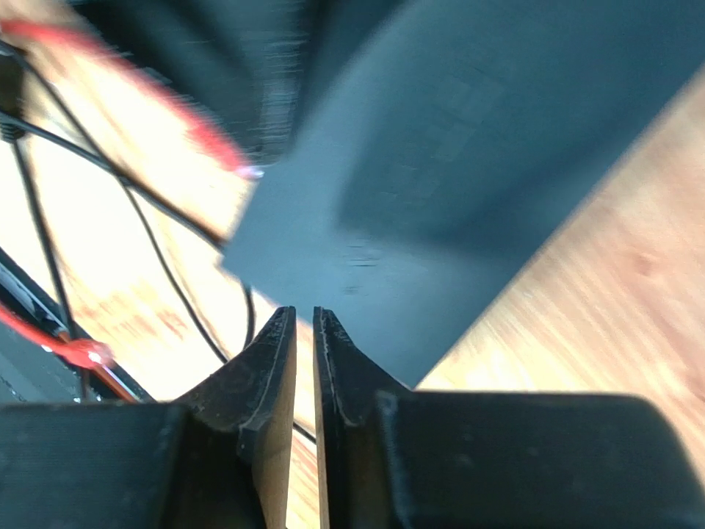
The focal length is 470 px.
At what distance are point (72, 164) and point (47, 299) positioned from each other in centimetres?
10.2

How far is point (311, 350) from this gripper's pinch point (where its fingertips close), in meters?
0.094

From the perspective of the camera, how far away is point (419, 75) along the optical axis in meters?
0.151

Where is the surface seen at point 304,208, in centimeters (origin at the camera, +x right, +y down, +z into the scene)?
(-1.8, -2.1, 17.6)

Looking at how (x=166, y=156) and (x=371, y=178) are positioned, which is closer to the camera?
(x=371, y=178)

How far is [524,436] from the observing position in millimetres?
33

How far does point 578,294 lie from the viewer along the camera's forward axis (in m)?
0.193

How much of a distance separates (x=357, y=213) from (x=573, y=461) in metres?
0.145

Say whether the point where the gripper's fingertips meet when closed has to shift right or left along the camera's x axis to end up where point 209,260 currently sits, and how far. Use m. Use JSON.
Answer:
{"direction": "left", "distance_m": 0.055}

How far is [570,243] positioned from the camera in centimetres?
18.5

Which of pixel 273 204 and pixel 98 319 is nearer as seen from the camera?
pixel 273 204

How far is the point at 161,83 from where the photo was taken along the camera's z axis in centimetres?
13.3

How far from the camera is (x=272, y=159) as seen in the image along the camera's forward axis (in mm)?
162

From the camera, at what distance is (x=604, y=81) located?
145 millimetres

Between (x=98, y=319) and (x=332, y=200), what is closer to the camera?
(x=332, y=200)

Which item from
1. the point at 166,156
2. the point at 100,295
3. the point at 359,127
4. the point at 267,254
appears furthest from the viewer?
the point at 100,295

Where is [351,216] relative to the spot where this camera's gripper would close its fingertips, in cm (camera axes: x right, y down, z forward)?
(1.5, -3.4, 2.5)

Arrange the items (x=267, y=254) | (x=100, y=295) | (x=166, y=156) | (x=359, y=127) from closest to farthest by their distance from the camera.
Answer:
(x=359, y=127) < (x=267, y=254) < (x=166, y=156) < (x=100, y=295)

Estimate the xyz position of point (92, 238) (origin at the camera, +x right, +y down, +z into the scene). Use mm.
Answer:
(-141, -14, 243)

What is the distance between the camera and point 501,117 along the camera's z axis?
154 mm

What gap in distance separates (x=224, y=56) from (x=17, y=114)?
148 millimetres

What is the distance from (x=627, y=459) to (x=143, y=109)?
218mm

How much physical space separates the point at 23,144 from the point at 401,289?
0.671ft

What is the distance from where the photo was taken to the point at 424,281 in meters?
0.178

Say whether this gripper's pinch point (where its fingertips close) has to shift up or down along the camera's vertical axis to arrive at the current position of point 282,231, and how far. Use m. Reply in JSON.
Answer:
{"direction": "up", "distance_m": 0.030}

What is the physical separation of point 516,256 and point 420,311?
40mm

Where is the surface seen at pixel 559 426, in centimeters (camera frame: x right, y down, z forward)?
(1.4, 1.1, 3.4)
